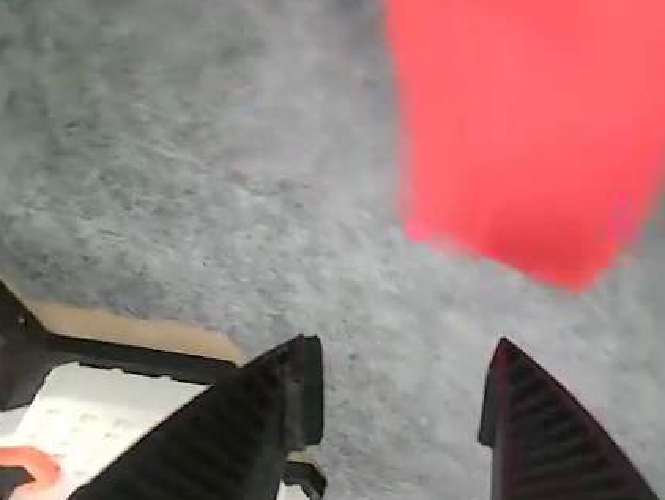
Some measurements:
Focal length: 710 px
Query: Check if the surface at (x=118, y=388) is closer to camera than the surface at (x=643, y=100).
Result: No
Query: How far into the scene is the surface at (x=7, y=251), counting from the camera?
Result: 8.2 in
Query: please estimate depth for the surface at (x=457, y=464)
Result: 9.3 in
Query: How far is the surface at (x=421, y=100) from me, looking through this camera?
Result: 6.3 in
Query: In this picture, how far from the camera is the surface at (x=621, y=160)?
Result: 6.3 in
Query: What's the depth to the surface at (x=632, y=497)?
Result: 3.5 in
